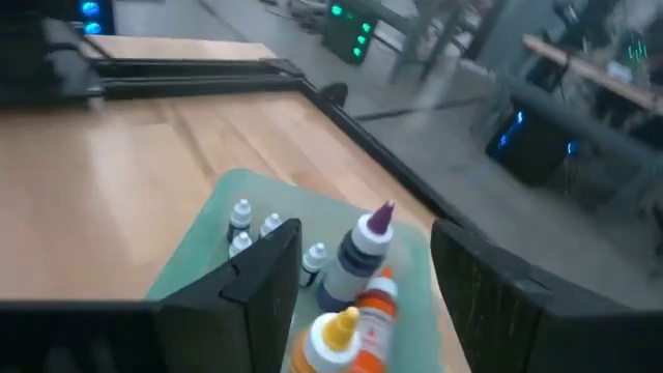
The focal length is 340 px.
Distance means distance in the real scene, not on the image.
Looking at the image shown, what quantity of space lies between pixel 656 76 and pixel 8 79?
3479mm

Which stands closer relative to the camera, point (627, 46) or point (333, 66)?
point (627, 46)

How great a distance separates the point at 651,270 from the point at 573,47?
186.2 centimetres

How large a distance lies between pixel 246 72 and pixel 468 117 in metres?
3.506

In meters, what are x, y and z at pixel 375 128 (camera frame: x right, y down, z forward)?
(0.346, -0.467, 2.657)

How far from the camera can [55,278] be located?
0.765ft

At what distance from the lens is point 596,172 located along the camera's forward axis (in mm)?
2832

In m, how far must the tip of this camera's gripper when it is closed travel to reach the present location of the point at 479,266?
0.042

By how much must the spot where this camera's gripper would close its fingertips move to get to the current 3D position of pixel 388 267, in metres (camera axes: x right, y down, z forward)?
(0.040, 0.053, 0.188)

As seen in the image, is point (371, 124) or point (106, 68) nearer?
point (106, 68)

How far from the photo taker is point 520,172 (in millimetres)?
2808

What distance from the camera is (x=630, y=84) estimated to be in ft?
7.830

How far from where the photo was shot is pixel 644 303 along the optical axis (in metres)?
2.048

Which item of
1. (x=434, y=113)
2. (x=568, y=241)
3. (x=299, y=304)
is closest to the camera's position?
(x=299, y=304)

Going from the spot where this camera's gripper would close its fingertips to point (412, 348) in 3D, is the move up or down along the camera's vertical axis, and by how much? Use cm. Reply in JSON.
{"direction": "down", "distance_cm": 10.2}

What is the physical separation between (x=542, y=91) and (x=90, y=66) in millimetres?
3357

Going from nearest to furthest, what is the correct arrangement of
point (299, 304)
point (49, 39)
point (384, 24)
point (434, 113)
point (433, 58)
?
point (299, 304) → point (49, 39) → point (434, 113) → point (384, 24) → point (433, 58)

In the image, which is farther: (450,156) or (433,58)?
(433,58)

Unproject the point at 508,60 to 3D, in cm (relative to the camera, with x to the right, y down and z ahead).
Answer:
(158.8, -114.7, 298.8)

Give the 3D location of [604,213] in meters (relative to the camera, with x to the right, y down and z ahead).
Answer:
(2.318, 0.222, 2.812)

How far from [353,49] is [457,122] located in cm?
137.2

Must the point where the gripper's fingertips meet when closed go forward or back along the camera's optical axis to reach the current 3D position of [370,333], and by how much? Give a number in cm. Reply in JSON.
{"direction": "forward", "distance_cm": 13.3}

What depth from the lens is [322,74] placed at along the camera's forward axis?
10.336ft

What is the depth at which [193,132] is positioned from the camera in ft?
1.352

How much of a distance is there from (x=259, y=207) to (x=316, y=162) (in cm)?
16.4

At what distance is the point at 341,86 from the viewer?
57.3 cm

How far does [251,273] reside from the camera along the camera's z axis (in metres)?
0.070
